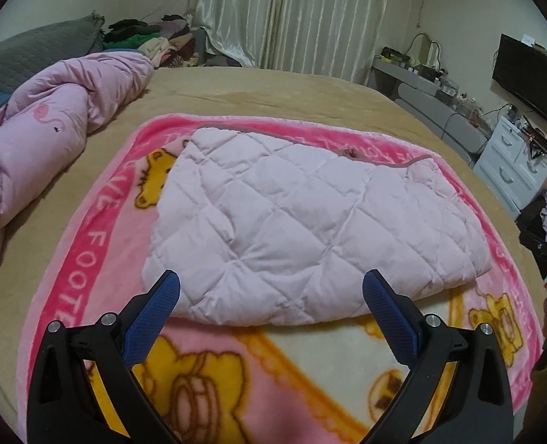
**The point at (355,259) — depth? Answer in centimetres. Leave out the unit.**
24.1

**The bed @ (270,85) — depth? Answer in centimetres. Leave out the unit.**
93.6

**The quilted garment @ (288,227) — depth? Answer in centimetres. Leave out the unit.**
25.1

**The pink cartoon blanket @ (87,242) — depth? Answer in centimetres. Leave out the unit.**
28.3

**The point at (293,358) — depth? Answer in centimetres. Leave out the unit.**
22.5

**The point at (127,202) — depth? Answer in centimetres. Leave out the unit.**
35.4

